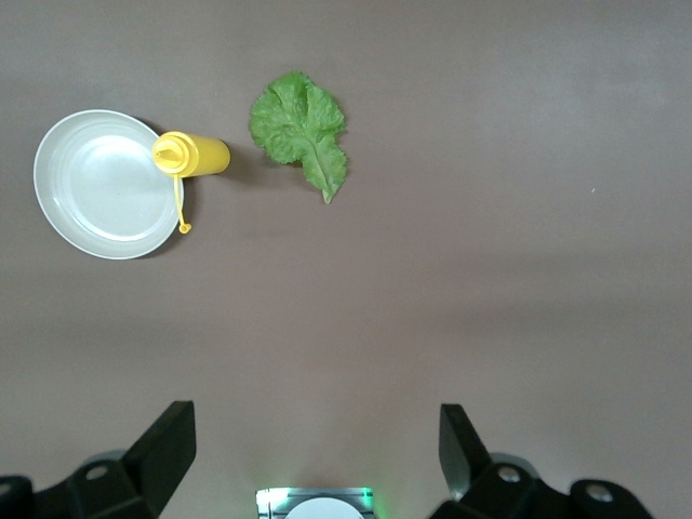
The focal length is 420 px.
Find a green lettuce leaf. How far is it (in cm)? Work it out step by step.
Position in the image: (296, 118)
Opposite edges: (262, 94), (345, 162)
Size in pixels = sqrt((345 - 262)^2 + (162 - 94)^2) = 107 px
Physical size: about 14.1 cm
Distance from the camera = focal length * physical size / size in pixels = 420 * 14.1 / 107 = 55.3 cm
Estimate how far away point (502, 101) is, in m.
0.556
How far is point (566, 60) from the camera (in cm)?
54.2
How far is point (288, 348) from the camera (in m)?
0.651
